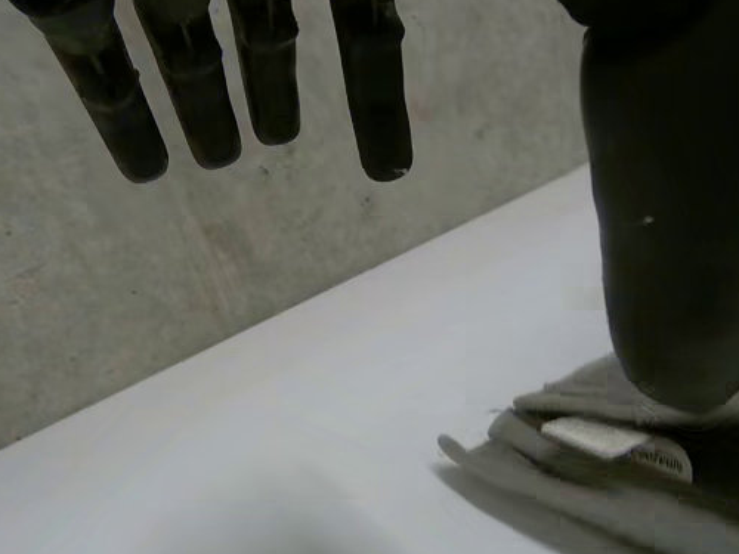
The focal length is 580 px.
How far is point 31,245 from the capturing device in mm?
539

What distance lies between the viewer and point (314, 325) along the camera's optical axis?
0.600 meters

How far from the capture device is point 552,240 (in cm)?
61.9

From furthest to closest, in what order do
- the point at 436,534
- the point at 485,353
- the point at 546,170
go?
the point at 546,170
the point at 485,353
the point at 436,534

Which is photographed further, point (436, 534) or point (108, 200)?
point (108, 200)

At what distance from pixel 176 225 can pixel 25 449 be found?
9.98 inches

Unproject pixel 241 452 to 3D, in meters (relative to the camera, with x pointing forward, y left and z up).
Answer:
(0.417, 0.093, -0.128)

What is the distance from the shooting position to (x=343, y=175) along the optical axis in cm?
69.7

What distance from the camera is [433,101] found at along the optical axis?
29.63 inches

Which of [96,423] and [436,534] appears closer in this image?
[436,534]

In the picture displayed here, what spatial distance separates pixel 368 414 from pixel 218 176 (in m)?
0.336

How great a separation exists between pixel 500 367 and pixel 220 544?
21.6 cm

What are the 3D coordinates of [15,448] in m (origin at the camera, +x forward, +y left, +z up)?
(0.533, 0.329, -0.160)

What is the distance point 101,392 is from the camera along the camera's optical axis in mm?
579

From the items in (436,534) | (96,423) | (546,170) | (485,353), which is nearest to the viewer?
(436,534)

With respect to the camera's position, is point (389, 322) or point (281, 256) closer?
point (389, 322)

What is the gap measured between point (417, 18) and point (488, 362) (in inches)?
19.47

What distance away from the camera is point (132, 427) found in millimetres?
505

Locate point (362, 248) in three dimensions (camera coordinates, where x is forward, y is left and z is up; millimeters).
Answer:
(719, 8, 34)

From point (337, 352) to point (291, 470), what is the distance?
0.155m

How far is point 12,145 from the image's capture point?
0.525 meters

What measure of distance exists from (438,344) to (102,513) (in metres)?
0.276

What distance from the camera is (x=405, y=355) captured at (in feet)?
1.545
